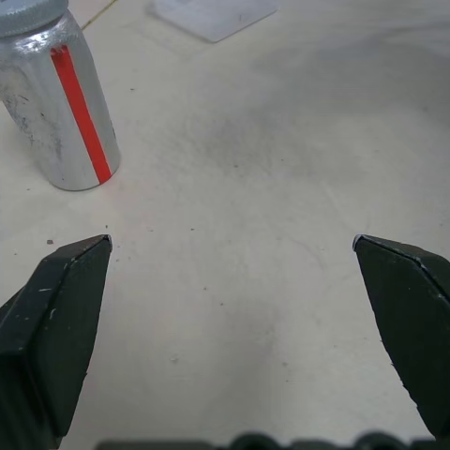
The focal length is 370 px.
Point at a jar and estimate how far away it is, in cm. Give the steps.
Position in the image: (54, 97)
Opposite edges: (4, 104), (93, 59)
Apparent span = √((93 − 4)² + (104 − 59)²) = 100 px
Actual span ≈ 5.2 cm
Distance from the camera = focal length × actual span ÷ apparent span = 370 × 5.2 ÷ 100 = 19.2 cm
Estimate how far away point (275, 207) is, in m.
0.218
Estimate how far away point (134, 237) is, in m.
0.212
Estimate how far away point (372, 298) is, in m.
0.094
